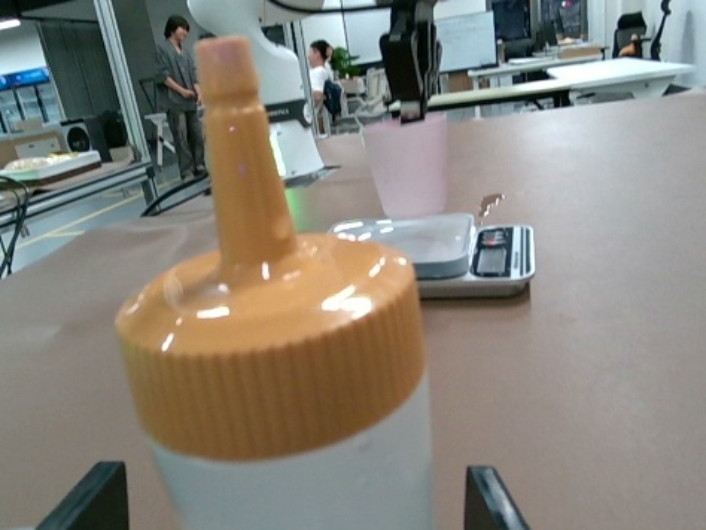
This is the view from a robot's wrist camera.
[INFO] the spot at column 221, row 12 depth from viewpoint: 1.05 meters.
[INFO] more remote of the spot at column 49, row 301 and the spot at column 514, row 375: The spot at column 49, row 301.
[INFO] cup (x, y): column 408, row 165
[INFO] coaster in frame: NO.
